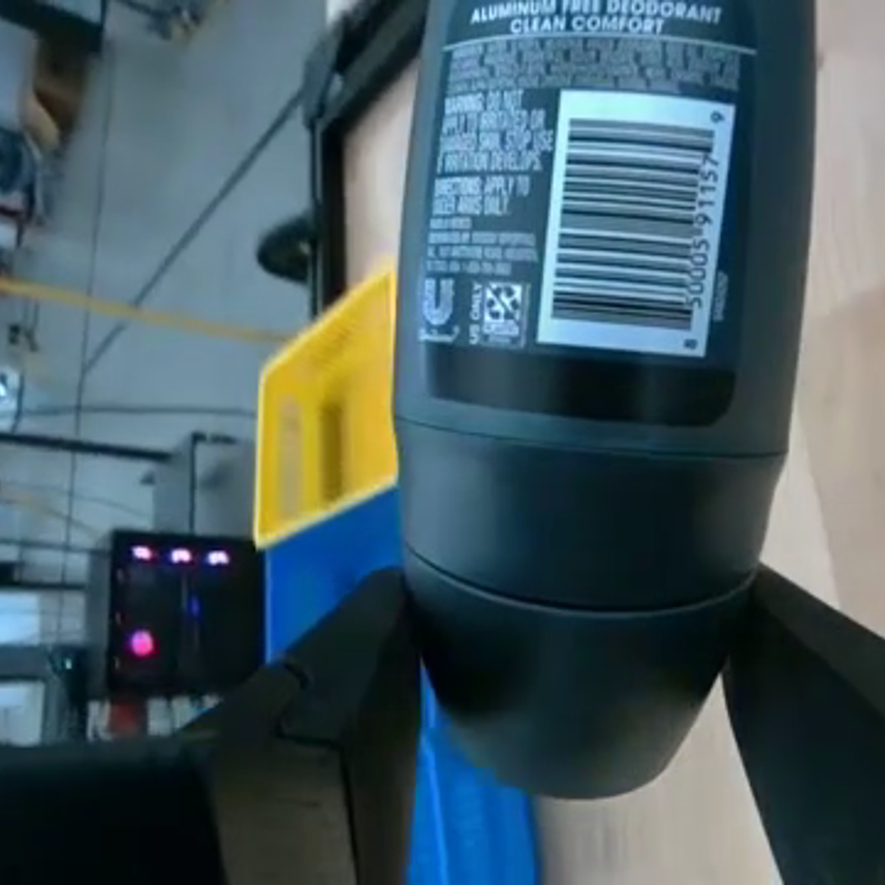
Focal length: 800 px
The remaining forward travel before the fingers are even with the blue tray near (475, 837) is 13.9 centimeters.
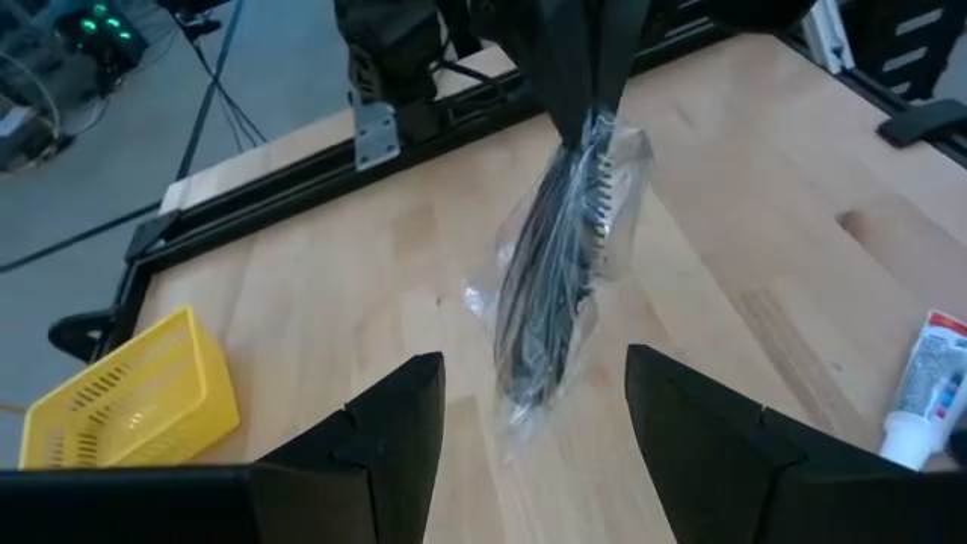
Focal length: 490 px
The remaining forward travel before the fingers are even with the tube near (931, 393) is 11.6 centimeters.
